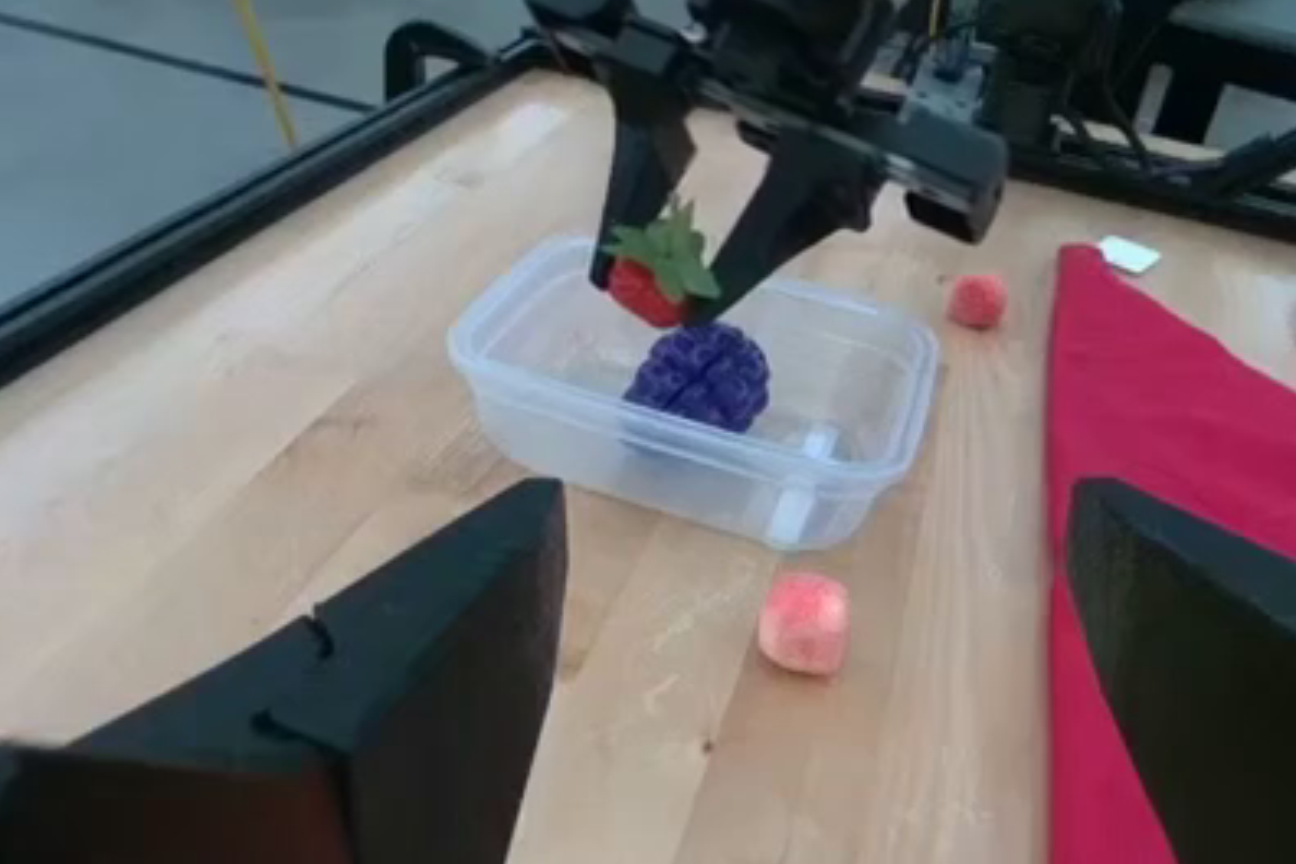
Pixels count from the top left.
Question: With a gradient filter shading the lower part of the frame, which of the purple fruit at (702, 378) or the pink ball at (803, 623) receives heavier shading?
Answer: The pink ball

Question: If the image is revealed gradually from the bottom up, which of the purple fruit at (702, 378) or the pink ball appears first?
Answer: The pink ball

